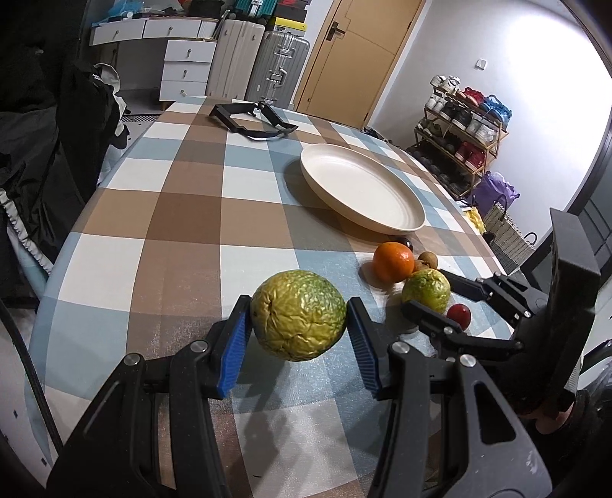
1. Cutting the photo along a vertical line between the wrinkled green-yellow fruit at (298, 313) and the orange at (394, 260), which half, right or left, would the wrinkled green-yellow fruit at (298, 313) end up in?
left
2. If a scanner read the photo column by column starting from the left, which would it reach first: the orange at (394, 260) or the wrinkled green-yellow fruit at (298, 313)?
the wrinkled green-yellow fruit
